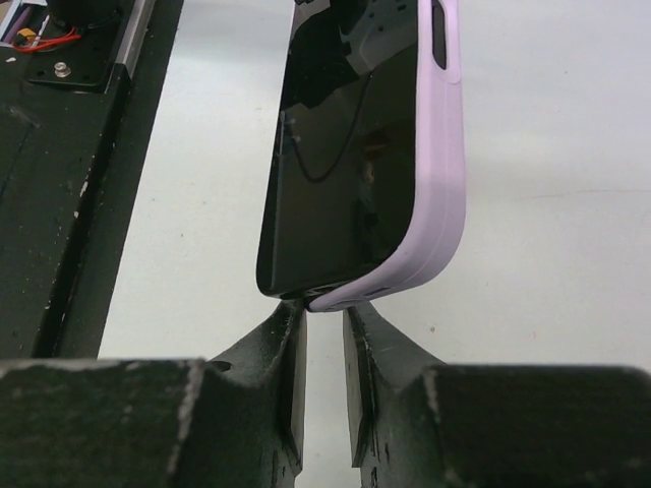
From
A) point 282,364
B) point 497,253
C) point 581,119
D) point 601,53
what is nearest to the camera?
point 282,364

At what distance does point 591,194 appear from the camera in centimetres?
39.2

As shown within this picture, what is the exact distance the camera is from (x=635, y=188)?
40.3 centimetres

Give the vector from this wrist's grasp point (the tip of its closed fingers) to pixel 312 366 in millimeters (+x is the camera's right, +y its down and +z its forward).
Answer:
(-11, 70, 138)

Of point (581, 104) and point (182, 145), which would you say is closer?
point (182, 145)

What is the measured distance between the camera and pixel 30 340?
27.0cm

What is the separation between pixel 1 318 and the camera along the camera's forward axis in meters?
0.272

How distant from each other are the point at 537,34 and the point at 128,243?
538mm

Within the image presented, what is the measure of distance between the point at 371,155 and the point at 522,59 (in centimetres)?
47.7

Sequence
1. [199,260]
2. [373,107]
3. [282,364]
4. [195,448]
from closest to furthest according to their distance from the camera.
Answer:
1. [195,448]
2. [282,364]
3. [373,107]
4. [199,260]

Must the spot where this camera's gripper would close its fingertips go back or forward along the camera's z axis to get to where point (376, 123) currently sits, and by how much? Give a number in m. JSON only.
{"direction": "back", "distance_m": 0.044}

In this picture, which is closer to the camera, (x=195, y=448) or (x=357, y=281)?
(x=195, y=448)

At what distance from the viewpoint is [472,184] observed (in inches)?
14.96

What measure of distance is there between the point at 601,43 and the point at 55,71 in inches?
25.00

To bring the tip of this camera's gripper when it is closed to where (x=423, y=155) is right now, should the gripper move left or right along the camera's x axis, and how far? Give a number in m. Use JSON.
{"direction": "right", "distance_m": 0.021}

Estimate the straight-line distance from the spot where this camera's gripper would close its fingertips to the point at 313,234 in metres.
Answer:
0.038

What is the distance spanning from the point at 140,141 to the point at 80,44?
5.11 inches

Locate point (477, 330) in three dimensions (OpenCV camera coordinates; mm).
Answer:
(117, 67, 314)

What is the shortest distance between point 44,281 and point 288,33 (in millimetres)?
351

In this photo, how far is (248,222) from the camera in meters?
0.334

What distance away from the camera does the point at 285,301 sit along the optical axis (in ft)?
0.404

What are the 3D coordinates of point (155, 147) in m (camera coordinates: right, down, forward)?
(-0.158, -0.089, 0.358)

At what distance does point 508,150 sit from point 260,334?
38.7 centimetres

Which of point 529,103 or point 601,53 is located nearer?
point 529,103

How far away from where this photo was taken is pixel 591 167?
40.9 cm

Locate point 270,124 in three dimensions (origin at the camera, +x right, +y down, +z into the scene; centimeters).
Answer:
(-5.8, -11.8, 38.4)

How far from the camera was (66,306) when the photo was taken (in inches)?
11.63
